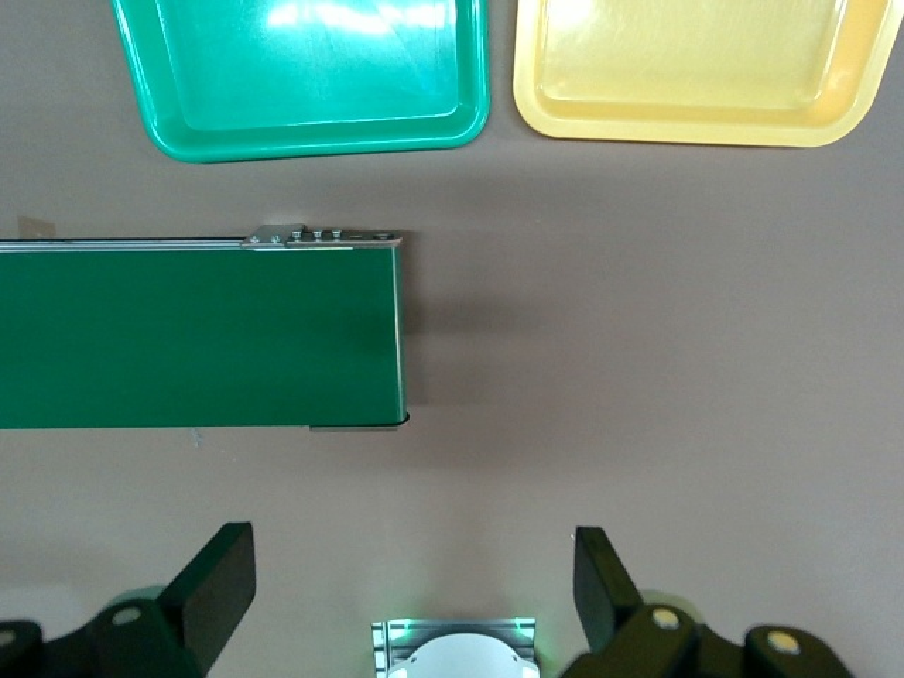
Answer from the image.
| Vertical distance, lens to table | 17.8 in |
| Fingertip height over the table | 12.9 in |
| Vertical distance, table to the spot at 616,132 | 0.8 in |
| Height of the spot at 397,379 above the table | 2.6 in |
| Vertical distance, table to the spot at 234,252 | 2.7 in |
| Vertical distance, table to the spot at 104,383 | 2.9 in |
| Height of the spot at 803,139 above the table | 0.9 in |
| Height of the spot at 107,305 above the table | 2.8 in |
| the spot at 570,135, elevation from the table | 0.8 in |
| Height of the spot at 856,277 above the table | 0.0 in |
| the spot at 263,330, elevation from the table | 2.8 in |
